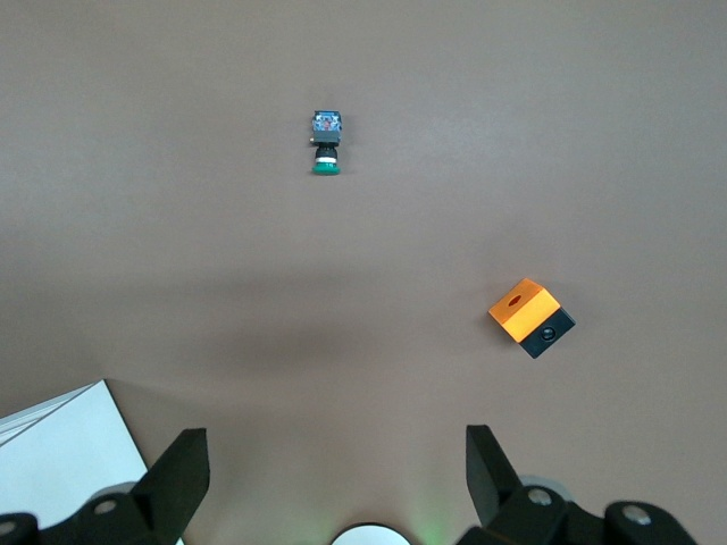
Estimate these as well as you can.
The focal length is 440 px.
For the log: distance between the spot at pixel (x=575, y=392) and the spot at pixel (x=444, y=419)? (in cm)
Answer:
19.9
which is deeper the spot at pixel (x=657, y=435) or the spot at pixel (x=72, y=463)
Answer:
spot at pixel (x=657, y=435)
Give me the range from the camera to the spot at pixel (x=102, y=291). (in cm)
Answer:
64.6
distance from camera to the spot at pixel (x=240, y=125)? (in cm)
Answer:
59.9
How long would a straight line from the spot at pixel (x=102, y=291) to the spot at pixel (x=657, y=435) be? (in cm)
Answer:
86.2
